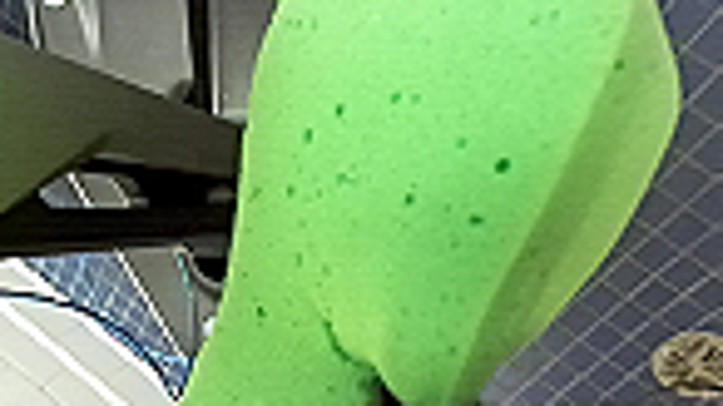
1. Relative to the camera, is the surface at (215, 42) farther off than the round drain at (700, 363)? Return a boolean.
false
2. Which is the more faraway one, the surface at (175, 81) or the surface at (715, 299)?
the surface at (715, 299)
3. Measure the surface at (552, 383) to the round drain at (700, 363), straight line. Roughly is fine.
9 inches
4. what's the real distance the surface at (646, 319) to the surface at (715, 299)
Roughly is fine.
4 inches
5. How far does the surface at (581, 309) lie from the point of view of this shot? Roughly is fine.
28 inches
